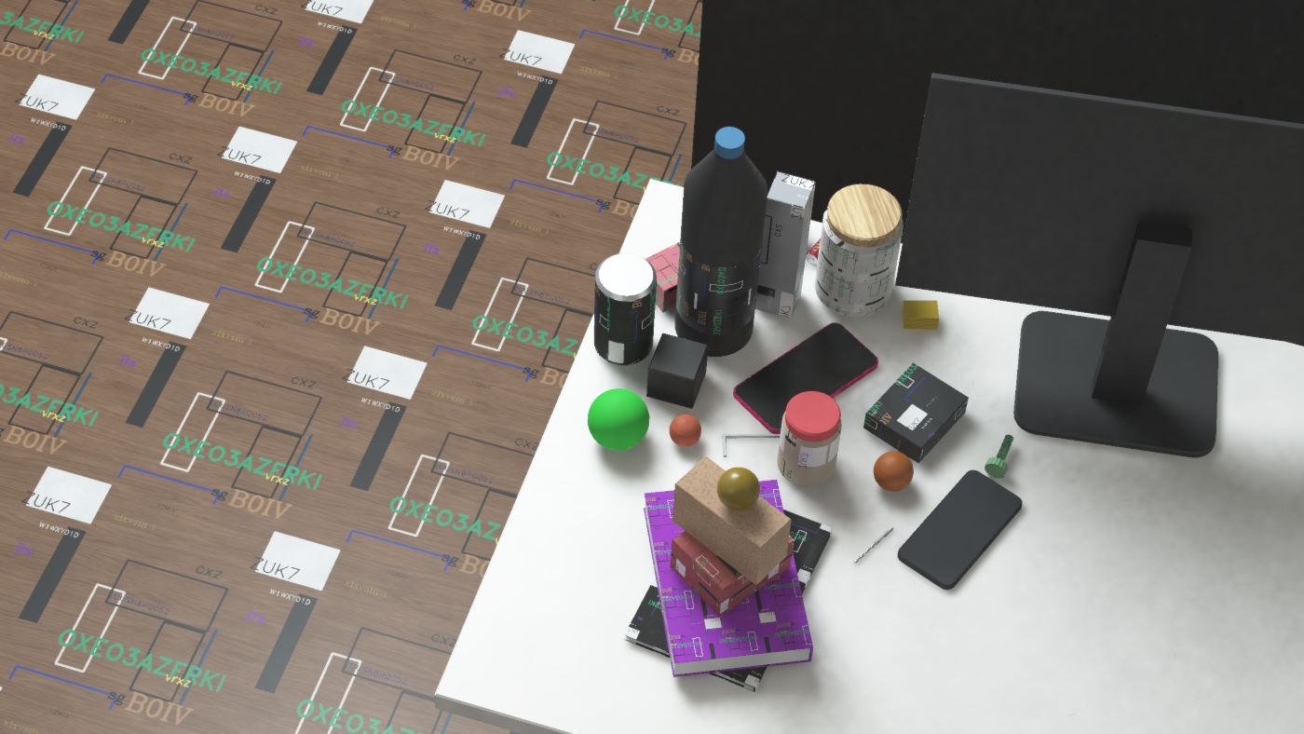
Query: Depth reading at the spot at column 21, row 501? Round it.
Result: 12 ft.
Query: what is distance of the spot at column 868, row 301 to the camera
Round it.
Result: 9 ft.
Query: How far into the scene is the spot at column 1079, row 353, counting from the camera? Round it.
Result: 9 ft.
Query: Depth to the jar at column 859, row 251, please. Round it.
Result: 9 ft.
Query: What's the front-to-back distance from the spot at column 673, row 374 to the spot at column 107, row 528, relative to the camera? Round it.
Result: 3 ft.
